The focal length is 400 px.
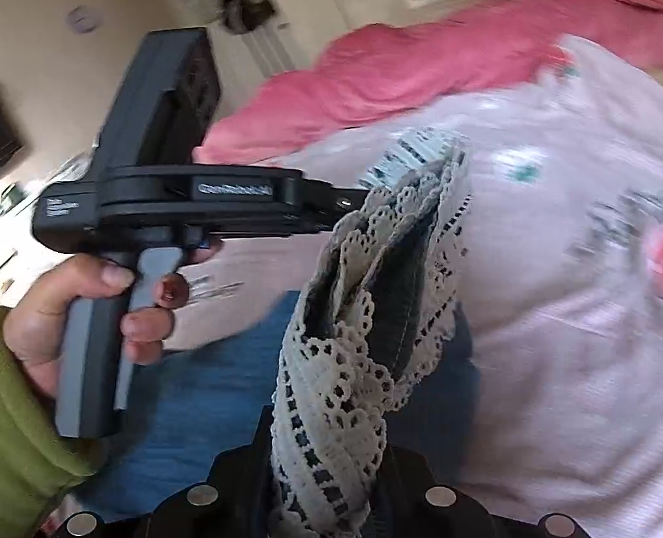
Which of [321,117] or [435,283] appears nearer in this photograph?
[435,283]

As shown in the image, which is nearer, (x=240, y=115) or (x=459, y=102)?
(x=459, y=102)

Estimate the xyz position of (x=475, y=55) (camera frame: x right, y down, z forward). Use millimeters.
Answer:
(302, -460, 723)

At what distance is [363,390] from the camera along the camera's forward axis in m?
0.10

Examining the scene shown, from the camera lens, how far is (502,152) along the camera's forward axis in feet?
1.44

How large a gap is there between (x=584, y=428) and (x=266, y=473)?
0.16 meters

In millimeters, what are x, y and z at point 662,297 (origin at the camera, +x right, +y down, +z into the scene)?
(201, 9, 181)

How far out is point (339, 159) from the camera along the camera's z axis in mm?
662

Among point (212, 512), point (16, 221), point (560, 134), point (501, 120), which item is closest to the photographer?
point (212, 512)

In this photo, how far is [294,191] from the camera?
15.6cm

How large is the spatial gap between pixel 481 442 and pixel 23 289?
160.9 centimetres

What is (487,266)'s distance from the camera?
0.998 feet

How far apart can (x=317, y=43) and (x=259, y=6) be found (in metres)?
0.86

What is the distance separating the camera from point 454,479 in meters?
0.17

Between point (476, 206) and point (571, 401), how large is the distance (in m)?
0.25

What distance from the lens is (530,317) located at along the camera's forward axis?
23.5cm

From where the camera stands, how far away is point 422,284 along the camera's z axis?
0.417 ft

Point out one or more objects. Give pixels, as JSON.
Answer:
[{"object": "lace pants", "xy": [369, 309]}]
